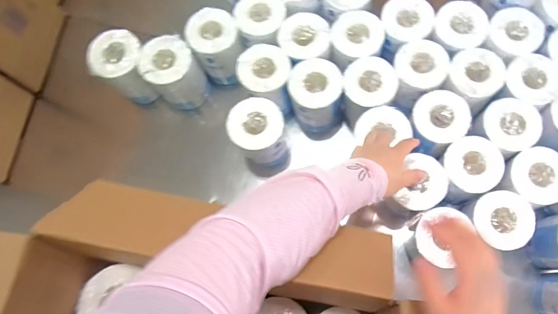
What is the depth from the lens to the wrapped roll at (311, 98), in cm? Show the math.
Opposite edges: (315, 58), (315, 138)
Physical size parallel to the image plane ≈ 16.1 cm
Size in pixels = 138 − 58 = 80 px
Focal length ≈ 340 px
Distance from the camera = focal length × physical size / size in pixels = 340 × 16.1 / 80 = 68.4 cm
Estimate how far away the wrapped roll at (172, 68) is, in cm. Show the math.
Opposite edges: (146, 42), (204, 102)
Physical size parallel to the image plane ≈ 16.9 cm
Size in pixels = √((204 − 146)² + (102 − 42)²) = 83 px
Distance from the camera = focal length × physical size / size in pixels = 340 × 16.9 / 83 = 69.2 cm
